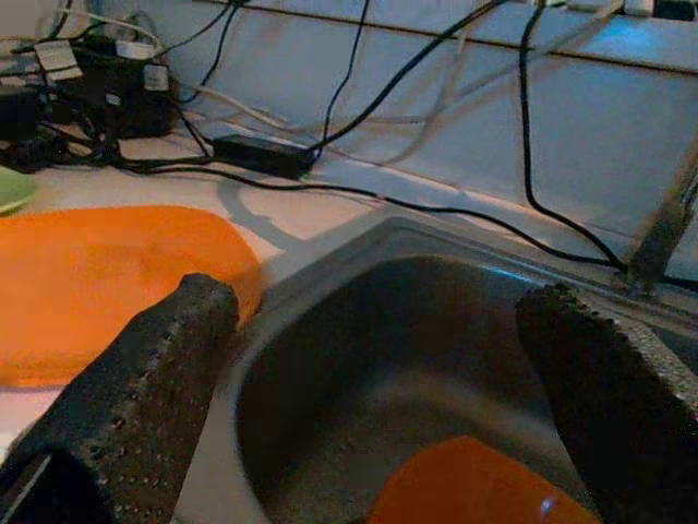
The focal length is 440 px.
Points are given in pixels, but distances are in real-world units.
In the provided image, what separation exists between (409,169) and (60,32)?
60.8cm

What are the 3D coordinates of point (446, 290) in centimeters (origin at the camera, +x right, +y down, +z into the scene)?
(10.4, 3.7, 45.9)

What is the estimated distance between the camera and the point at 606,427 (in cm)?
7.5

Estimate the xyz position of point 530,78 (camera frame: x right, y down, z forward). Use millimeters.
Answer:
(188, -182, 446)

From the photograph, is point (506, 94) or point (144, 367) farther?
point (506, 94)

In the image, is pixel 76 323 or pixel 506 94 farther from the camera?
pixel 506 94

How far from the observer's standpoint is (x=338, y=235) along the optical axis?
1.496ft

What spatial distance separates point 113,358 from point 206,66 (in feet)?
2.268

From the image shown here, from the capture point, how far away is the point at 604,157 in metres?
0.443

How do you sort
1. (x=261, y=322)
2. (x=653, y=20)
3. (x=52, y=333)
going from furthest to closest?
(x=653, y=20) → (x=261, y=322) → (x=52, y=333)

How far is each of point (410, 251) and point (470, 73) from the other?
0.677ft

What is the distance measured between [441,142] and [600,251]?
21.5cm

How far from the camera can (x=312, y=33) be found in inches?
21.60

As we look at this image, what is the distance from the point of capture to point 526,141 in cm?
41.8

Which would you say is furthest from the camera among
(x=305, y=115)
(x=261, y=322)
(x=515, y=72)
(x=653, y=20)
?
(x=305, y=115)

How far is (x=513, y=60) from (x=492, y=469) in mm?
390

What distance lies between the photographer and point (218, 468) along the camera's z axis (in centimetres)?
19.7

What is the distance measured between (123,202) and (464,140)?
37.9 centimetres

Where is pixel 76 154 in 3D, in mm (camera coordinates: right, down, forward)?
(-327, -122, 527)

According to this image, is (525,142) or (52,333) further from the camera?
(525,142)

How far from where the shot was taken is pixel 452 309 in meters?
0.464

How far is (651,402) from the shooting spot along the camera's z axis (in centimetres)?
6.7

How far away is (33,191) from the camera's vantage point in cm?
39.0
